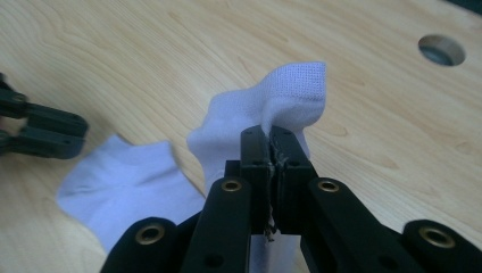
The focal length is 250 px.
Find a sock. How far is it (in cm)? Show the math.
Position in the image: (126, 185)
Edge pixels: (79, 221), (174, 162)
Span in the image = √((174 - 79)² + (221 - 162)²) = 112 px
Real span ≈ 8.7 cm
Distance from the camera = focal length × real span / span in the image = 250 × 8.7 / 112 = 19.4 cm
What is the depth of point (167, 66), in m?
0.271
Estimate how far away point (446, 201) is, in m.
0.206
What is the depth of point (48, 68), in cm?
27.1
